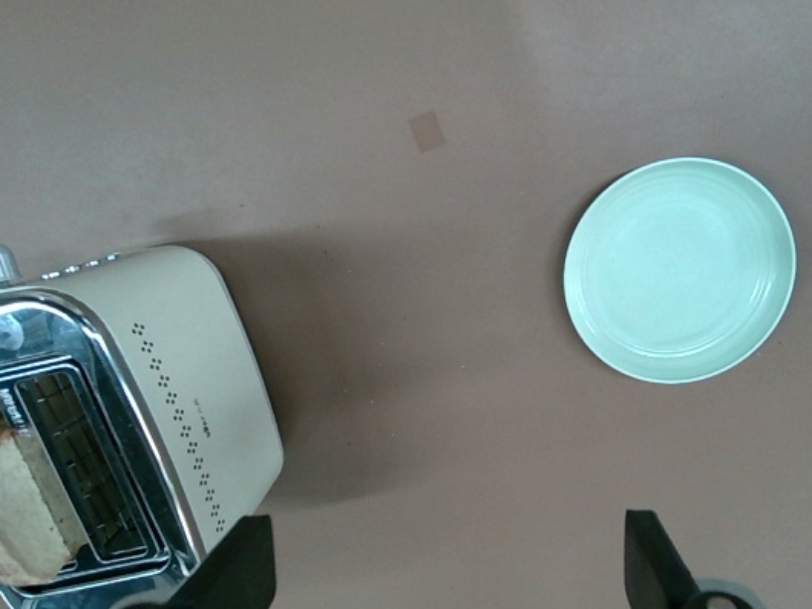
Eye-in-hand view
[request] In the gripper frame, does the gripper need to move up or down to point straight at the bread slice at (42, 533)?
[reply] down
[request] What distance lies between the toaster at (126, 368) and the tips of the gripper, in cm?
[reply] about 30.8 centimetres
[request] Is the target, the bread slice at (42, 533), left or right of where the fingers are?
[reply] left
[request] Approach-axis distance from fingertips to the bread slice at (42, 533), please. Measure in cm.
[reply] about 21.2 centimetres
